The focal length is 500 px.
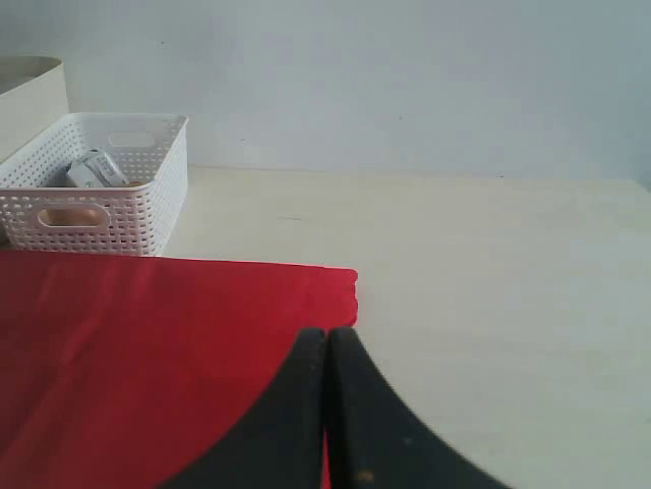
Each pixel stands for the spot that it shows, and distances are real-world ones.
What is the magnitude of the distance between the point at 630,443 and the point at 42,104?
2.032 feet

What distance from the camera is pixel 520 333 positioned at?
0.42m

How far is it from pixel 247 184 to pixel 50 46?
294 millimetres

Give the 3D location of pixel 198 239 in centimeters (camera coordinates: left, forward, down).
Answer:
(13.3, 53.4, 1.7)

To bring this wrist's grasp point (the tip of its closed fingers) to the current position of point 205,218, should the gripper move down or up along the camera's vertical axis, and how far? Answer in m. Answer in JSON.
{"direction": "up", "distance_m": 0.040}

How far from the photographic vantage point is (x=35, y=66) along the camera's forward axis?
2.071 feet

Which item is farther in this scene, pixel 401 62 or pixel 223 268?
pixel 401 62

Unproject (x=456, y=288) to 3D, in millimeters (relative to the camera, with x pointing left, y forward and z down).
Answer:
(-124, 473, 61)

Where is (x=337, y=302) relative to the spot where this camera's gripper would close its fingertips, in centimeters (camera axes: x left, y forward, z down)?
(-1.0, 31.3, 3.3)

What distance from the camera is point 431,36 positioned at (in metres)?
0.59

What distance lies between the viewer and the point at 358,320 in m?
0.43

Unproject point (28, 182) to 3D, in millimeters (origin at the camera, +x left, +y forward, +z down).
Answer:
(298, 512, -42)

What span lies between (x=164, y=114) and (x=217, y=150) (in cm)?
9.4

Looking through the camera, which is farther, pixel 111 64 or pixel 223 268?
pixel 111 64

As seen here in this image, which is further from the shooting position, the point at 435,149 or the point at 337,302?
the point at 435,149

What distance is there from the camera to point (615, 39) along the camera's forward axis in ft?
1.92

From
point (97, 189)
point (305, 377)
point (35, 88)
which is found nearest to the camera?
point (305, 377)

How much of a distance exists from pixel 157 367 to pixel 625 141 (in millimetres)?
621

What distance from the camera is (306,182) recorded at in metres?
0.67

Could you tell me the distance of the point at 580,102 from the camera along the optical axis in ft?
2.06

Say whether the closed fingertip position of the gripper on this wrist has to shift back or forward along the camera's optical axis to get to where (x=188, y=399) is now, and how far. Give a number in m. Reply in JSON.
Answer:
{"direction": "forward", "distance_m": 0.219}

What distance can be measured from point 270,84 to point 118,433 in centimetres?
44.8

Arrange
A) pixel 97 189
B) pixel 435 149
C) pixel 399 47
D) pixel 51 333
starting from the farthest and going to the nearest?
pixel 435 149
pixel 399 47
pixel 97 189
pixel 51 333

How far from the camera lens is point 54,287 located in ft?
1.41

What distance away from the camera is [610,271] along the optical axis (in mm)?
503

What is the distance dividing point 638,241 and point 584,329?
7.38 inches

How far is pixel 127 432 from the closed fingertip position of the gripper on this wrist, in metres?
0.25
